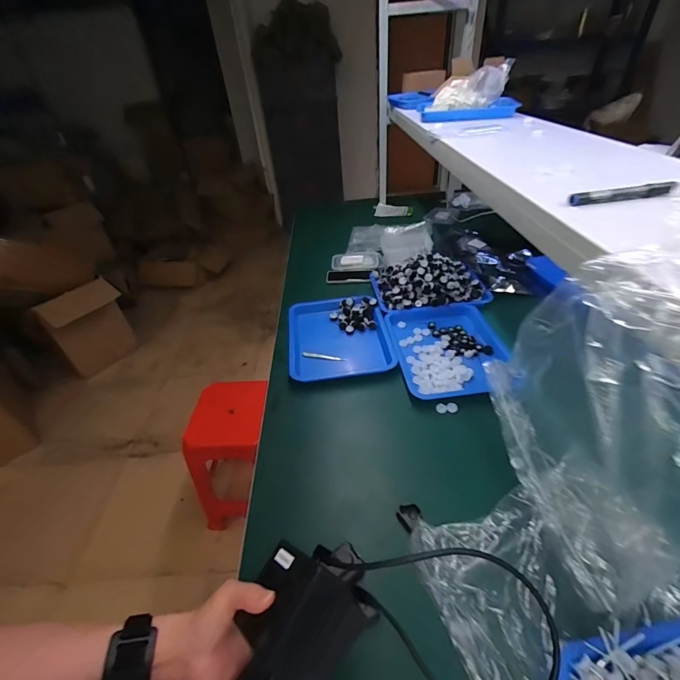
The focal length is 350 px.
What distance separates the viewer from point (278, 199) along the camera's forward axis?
253.8 cm

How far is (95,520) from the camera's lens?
1.08 meters

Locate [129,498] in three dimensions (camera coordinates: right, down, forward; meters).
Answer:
(-0.687, 0.519, 1.138)

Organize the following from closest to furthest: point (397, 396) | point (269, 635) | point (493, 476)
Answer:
point (269, 635) < point (493, 476) < point (397, 396)

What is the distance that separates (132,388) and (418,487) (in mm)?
1241

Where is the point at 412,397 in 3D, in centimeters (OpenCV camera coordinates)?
(15.4, 12.3, 74.1)

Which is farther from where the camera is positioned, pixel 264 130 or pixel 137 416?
pixel 264 130

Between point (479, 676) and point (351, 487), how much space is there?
315 mm

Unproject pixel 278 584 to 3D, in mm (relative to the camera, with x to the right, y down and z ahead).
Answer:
(-54, 214, 305)

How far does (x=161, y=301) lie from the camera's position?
1.67m

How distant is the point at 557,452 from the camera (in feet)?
1.92

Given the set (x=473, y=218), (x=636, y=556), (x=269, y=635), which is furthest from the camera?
(x=473, y=218)

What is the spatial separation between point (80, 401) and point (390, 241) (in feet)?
4.11

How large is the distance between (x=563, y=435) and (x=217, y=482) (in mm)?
1130

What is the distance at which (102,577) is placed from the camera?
43.83 inches

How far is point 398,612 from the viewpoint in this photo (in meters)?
0.48

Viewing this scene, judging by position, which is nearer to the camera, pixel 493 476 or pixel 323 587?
pixel 323 587

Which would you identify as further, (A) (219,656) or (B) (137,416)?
(B) (137,416)

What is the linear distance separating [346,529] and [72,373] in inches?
44.06

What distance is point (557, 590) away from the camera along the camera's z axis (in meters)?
0.48

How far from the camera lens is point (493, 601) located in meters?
0.46

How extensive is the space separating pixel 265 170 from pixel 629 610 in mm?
2766

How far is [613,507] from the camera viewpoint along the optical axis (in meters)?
0.54
